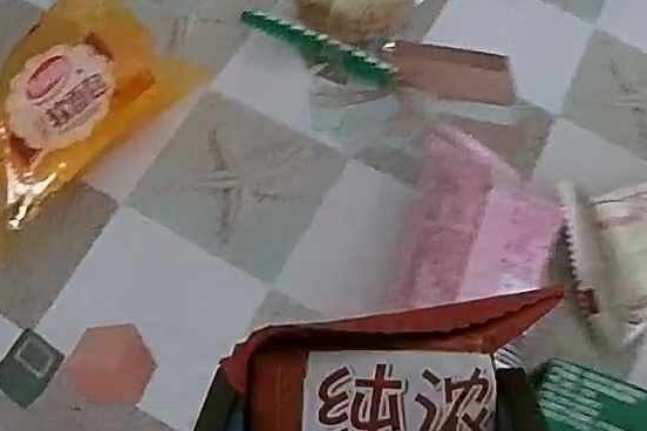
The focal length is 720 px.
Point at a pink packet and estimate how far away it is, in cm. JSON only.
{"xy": [481, 237], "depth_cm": 22.7}
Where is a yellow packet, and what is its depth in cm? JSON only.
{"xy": [83, 79], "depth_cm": 23.7}
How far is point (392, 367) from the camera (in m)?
0.107
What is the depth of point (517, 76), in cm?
30.4
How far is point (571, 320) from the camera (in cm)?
25.7
